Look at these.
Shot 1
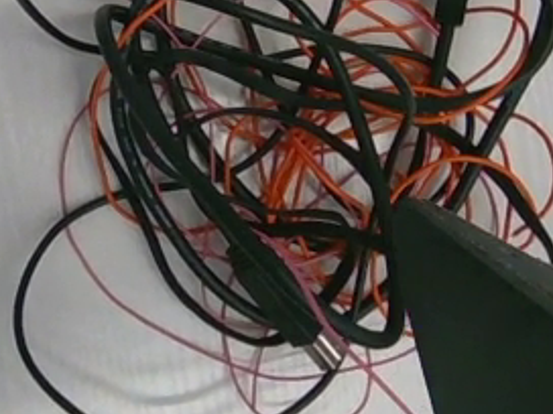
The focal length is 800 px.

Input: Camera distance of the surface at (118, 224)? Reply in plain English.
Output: About 27.5 cm from the camera.
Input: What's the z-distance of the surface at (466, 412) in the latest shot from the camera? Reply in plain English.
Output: I'd estimate 12.4 cm.
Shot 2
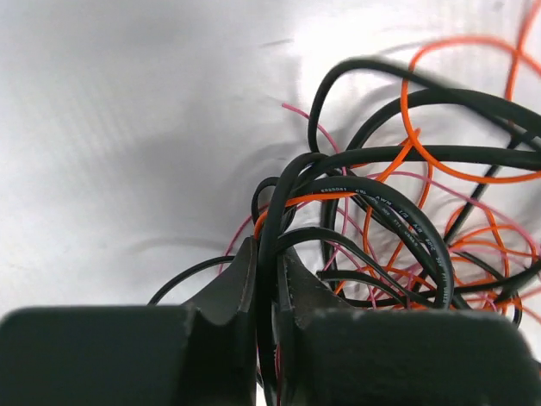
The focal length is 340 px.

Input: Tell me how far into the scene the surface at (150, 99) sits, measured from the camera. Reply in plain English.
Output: 12.4 cm or so.
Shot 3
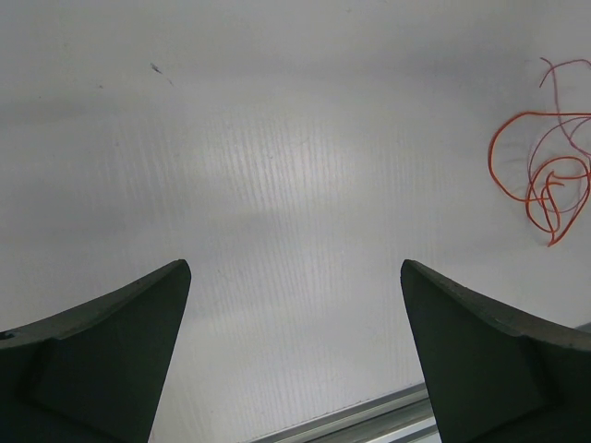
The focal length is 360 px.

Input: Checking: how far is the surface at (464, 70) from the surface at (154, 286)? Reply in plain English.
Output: My estimate is 28.5 cm.
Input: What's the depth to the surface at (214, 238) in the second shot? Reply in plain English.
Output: That's 14.7 cm.
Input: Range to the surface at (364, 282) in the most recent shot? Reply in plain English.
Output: The camera is 28.6 cm from the surface at (364, 282) in the most recent shot.
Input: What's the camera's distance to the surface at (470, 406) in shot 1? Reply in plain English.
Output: 12.3 cm, roughly.
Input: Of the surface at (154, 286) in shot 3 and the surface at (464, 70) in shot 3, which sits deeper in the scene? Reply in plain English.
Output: The more distant is the surface at (464, 70) in shot 3.
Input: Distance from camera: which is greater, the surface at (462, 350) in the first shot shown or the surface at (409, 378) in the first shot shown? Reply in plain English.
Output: The surface at (409, 378) in the first shot shown is farther.
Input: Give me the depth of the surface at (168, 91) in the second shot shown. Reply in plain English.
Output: Somewhere near 12.4 cm.
